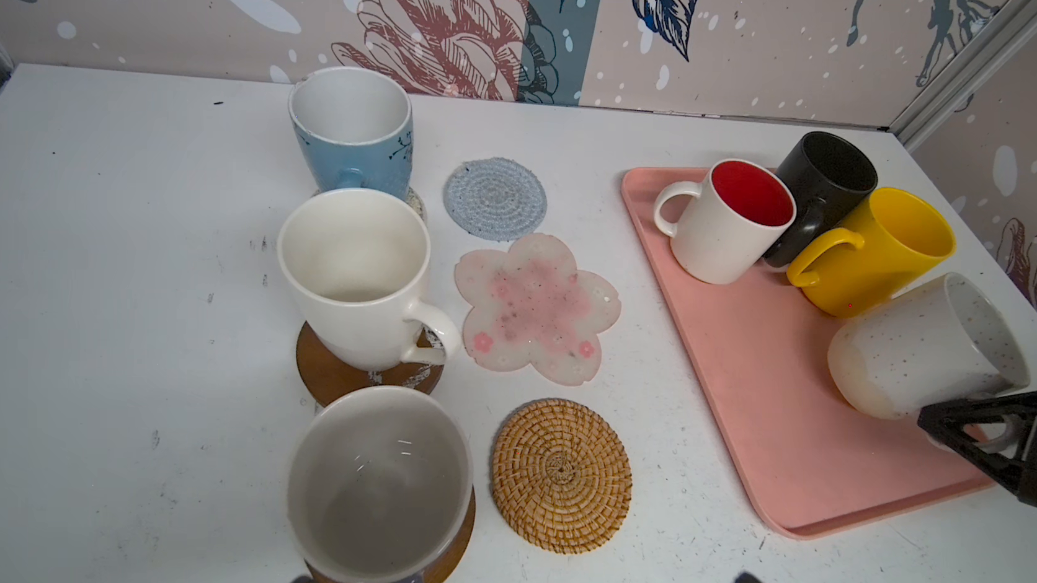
> Wider than 20 cm? I mean the pink flower at column 537, row 306. Answer yes or no.
No
> For a two-finger grasp, how wide is the grey-blue round at column 495, row 198 in centimetres? Digits only.
10.5
> i need the depth for the pink flower at column 537, row 306
Answer in centimetres. Digits only.
37.8
> How do the red-lined cup at column 721, row 229 and the wicker round at column 562, row 474 compare, which is closer to the camera?
wicker round
> Which one's nearer, the speckled cup at column 921, row 346 or the yellow cup at column 876, row 249?
speckled cup
> How far does the yellow cup at column 876, row 249 sit from the wicker round at column 562, row 474 in centimetres? Digits only.
33.7
